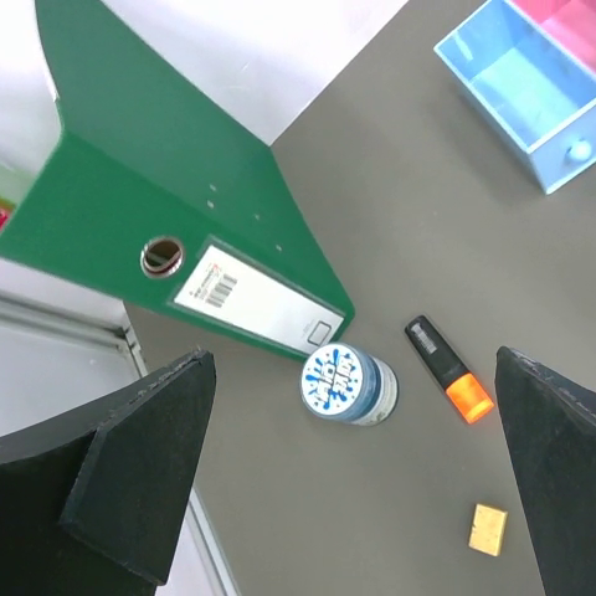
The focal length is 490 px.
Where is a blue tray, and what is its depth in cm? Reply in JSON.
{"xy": [529, 93], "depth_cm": 46.7}
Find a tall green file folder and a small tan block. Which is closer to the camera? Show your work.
Tall green file folder: pixel (183, 200), depth ≈ 30.7 cm
Small tan block: pixel (488, 528), depth ≈ 36.8 cm
Comparison: 30.7 < 36.8
Closer: tall green file folder
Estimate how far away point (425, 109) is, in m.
0.54
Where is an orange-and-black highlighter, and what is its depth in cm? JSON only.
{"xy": [448, 370], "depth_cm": 41.7}
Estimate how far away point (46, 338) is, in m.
0.60
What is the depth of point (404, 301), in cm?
47.7
